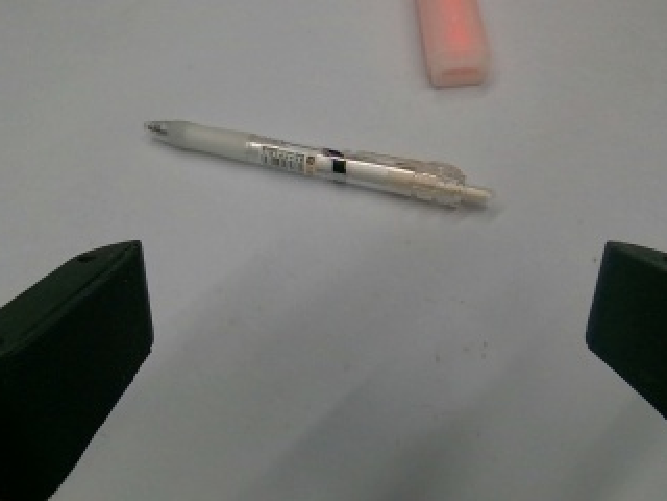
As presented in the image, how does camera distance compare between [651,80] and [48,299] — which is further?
[651,80]

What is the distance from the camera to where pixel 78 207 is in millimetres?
191

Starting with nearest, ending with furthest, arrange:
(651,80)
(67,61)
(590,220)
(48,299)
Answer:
1. (48,299)
2. (590,220)
3. (651,80)
4. (67,61)

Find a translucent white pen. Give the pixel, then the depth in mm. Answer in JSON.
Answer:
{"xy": [322, 163], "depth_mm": 176}

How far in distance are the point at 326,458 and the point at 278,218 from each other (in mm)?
87

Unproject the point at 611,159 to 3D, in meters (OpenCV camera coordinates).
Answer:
(0.105, -0.034, 0.169)

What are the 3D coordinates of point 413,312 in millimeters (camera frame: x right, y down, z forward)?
(27, 21, 151)

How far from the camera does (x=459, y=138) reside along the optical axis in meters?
0.183

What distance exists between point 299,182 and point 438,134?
61 mm

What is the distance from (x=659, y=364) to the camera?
2.98 inches

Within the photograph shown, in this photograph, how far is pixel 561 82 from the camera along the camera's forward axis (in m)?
0.191

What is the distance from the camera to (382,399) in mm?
139

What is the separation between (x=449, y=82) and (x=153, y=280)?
0.483ft

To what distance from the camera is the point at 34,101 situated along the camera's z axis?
230 mm

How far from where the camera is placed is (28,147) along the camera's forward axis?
0.701 feet

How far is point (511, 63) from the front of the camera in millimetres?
200

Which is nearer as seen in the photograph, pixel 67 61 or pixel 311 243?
pixel 311 243

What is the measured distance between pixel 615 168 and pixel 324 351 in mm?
128
